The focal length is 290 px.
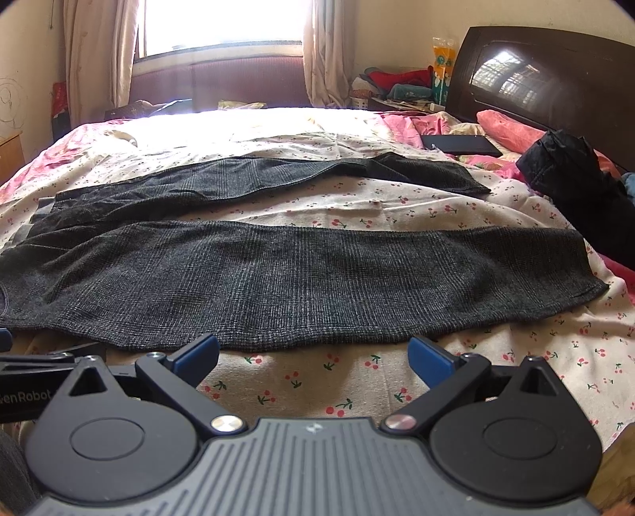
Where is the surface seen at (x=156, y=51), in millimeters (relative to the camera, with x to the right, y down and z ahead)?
(-1295, -1790, 1703)

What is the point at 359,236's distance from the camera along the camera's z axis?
32.7 cm

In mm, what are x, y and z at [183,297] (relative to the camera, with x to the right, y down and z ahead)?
(-112, 26, 239)

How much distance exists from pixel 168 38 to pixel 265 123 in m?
1.99

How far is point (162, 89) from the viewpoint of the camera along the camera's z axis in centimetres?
168.4

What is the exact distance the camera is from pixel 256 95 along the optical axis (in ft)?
6.01

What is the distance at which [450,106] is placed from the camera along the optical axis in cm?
121.0

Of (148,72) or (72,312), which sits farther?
(148,72)

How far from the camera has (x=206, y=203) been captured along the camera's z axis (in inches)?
14.71

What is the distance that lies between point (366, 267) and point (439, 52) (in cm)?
170.7

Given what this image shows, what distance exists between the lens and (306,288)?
0.26 meters

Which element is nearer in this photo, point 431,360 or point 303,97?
point 431,360

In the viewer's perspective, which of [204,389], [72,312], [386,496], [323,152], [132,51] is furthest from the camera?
[132,51]

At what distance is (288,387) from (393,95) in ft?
5.71

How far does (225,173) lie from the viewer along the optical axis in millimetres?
457

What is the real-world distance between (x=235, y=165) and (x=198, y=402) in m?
0.48

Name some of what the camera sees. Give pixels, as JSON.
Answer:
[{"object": "headboard", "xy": [556, 79]}]

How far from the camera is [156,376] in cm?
7.2
